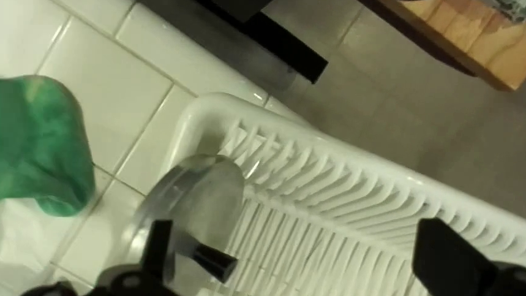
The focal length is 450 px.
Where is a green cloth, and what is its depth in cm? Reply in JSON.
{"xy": [20, 157], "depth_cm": 41.6}
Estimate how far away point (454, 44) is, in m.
0.498
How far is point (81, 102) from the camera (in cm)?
44.4
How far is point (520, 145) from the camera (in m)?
1.597
